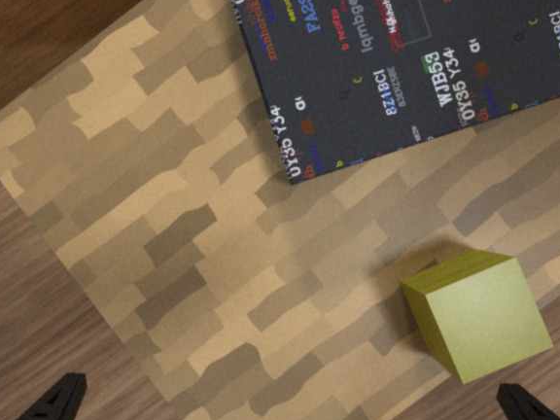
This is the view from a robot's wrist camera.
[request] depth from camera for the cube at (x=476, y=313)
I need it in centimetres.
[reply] 22.9 cm
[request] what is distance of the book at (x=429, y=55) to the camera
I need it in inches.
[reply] 9.5 in
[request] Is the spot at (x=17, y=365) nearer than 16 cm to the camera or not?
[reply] Nope
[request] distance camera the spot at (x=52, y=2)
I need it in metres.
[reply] 0.747 m
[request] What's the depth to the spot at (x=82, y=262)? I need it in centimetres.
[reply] 26.3 cm
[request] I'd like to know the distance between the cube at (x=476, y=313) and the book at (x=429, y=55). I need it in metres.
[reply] 0.116 m
